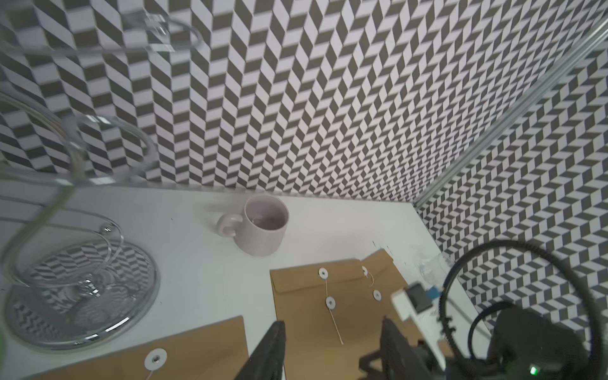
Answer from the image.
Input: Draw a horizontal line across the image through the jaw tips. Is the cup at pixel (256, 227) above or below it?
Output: above
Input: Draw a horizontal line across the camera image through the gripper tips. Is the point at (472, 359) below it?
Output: yes
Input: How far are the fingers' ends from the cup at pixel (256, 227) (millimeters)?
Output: approx 333mm
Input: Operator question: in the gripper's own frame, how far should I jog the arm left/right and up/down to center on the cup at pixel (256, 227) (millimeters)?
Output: left 125mm / down 131mm
